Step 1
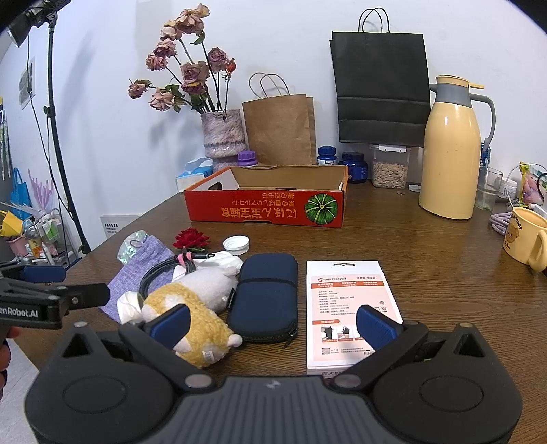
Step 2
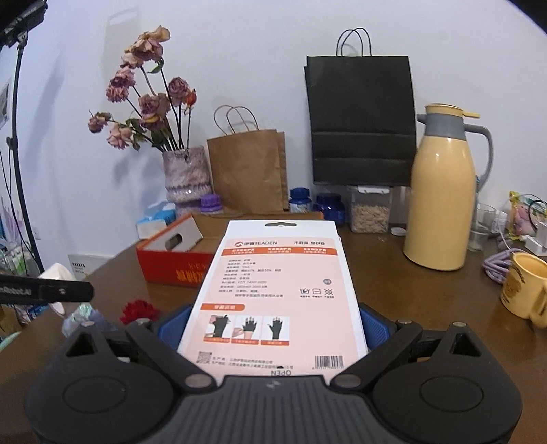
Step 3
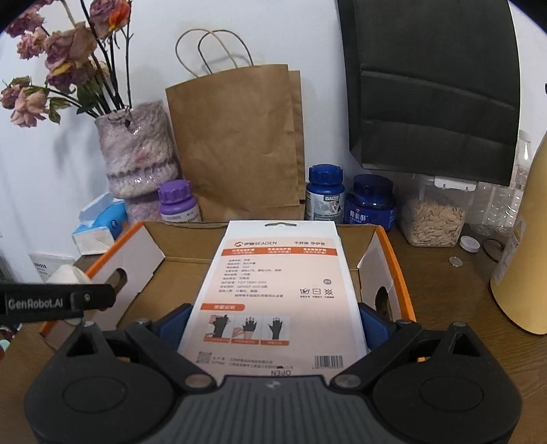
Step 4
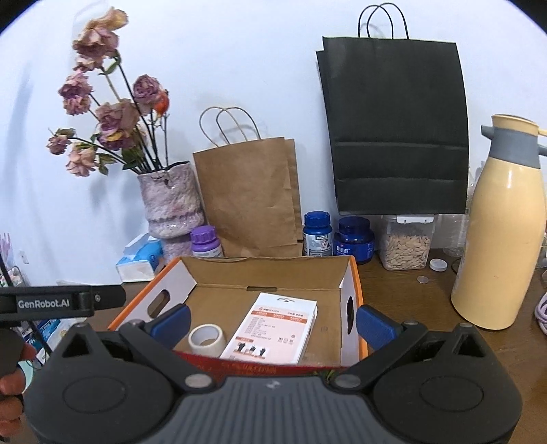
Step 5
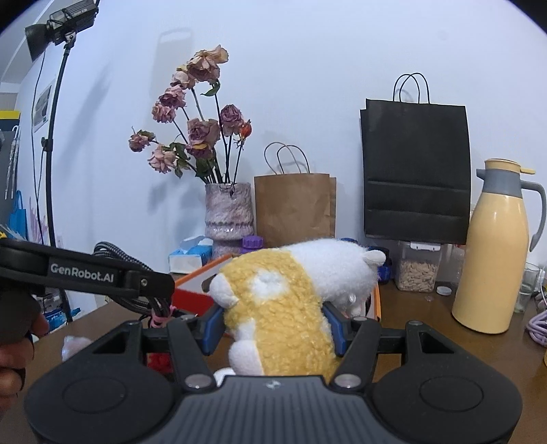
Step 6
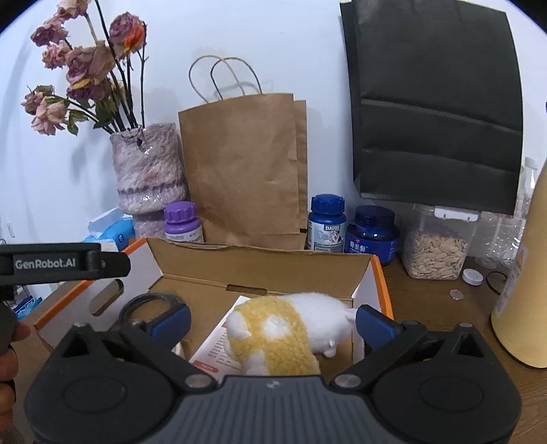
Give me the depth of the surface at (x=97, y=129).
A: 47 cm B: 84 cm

A

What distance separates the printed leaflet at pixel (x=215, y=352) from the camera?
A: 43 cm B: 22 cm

B

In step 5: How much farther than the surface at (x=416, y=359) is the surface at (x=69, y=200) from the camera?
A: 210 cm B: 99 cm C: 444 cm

B

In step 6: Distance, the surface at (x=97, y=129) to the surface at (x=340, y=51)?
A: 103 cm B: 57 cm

B

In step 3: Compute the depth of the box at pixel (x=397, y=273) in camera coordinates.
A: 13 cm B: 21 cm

B

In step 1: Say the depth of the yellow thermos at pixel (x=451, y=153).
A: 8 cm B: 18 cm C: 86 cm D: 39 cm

D

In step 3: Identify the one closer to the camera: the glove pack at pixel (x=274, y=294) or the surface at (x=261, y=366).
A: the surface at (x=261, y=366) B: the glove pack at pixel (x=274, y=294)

A

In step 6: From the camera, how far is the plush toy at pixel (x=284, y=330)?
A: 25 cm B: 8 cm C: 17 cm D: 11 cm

C

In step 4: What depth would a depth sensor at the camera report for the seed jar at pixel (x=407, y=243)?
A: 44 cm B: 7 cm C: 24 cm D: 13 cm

A

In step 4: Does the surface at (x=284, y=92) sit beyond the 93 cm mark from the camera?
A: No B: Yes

A

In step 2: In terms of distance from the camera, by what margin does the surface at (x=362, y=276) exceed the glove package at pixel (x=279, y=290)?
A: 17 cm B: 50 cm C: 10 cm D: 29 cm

D

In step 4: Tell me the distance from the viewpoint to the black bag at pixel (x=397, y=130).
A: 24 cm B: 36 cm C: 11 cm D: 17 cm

B

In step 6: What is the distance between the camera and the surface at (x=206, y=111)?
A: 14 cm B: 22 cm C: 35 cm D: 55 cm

C

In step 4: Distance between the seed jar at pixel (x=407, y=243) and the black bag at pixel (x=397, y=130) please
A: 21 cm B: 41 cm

A

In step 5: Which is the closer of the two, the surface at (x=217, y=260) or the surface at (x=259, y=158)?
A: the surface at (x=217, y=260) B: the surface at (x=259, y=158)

A

